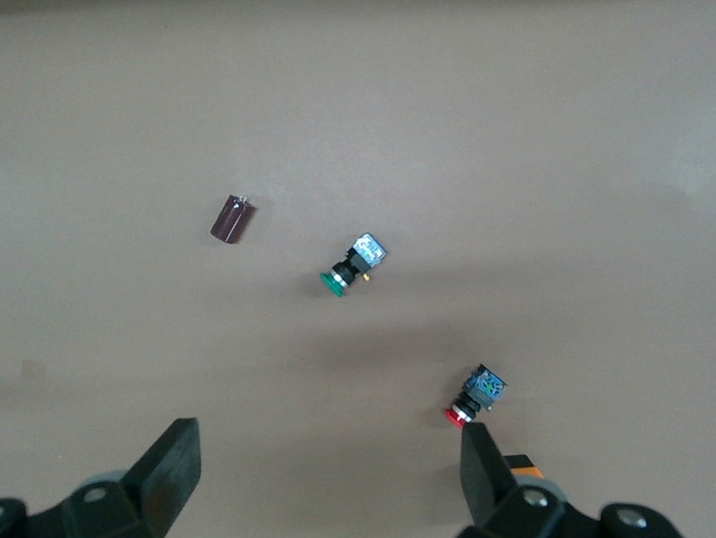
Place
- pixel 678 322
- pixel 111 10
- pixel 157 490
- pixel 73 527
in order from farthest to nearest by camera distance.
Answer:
pixel 678 322
pixel 111 10
pixel 157 490
pixel 73 527

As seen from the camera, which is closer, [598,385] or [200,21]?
[200,21]

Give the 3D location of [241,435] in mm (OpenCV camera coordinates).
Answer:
(-148, 213, 570)

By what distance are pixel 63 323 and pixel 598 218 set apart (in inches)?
26.47

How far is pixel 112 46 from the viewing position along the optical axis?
517mm

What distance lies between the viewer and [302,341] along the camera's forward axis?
556 millimetres

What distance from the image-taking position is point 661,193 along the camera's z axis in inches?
21.07

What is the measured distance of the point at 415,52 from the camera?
1.698ft

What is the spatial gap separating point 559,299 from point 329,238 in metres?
0.296

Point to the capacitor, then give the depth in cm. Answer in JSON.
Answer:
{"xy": [233, 216], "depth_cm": 51.5}

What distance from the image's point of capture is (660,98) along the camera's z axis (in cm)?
52.3

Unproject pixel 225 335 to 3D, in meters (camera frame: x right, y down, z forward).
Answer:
(-0.164, 0.082, 0.555)

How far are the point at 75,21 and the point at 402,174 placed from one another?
418mm

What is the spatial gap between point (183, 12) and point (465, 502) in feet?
2.285

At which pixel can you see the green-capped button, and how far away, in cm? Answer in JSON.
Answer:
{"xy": [352, 266], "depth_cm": 52.1}

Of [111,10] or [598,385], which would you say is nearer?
[111,10]

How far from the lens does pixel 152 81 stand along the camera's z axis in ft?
1.710

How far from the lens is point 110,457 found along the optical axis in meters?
0.573

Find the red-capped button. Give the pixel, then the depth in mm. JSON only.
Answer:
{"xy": [477, 396], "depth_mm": 534}

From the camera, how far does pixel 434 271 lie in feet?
1.791
